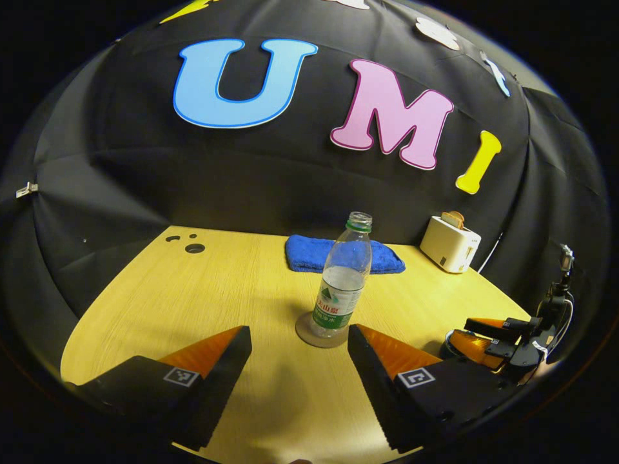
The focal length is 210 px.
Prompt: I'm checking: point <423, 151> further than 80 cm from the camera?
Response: no

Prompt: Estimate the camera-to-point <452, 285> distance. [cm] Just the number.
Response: 51.5

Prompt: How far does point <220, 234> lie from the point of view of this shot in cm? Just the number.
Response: 57.0

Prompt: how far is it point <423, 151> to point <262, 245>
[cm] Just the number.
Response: 56.2

